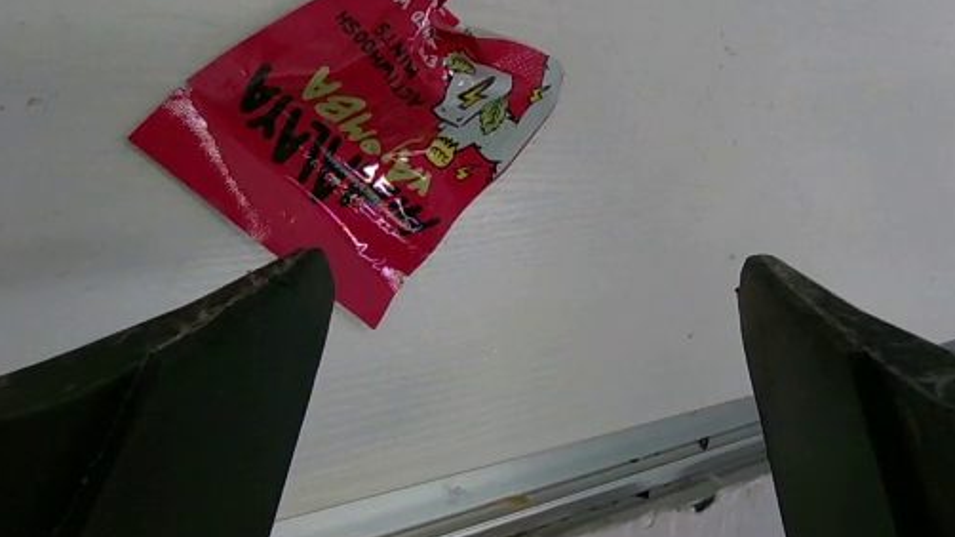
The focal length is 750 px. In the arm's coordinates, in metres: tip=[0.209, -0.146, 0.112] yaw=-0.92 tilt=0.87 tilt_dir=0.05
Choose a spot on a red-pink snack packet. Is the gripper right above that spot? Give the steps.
Red-pink snack packet: pixel (354, 124)
Spot straight below the gripper: (372, 187)
Error right in the image ≈ -0.006 m
Error up in the image ≈ 0.020 m
Image right, in the arm's axes = (cos(yaw), sin(yaw)) = (cos(-0.92), sin(-0.92)) = (0.606, -0.796)
Image up, in the arm's axes = (-sin(yaw), cos(yaw)) = (0.796, 0.606)
Move = error right * image right + error up * image up = -0.006 * (0.606, -0.796) + 0.020 * (0.796, 0.606) = (0.012, 0.017) m
Goal = tip + move = (0.209, -0.146) + (0.012, 0.017) = (0.221, -0.129) m
Distance to move = sqrt(0.012^2 + 0.017^2) = 0.021 m
Lined up (within 0.02 m)? 0.021 >= 0.02, so no
